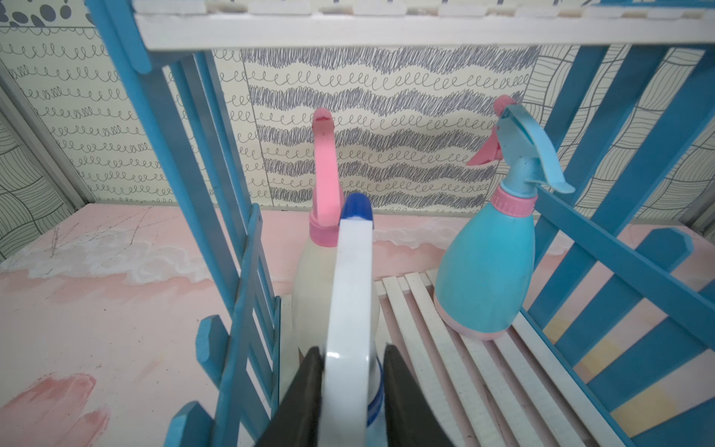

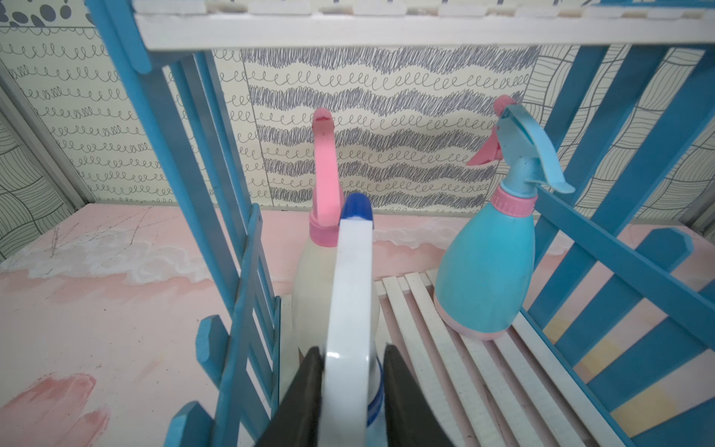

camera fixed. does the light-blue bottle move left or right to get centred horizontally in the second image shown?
Left.
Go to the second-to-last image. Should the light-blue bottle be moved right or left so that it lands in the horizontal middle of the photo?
Left.
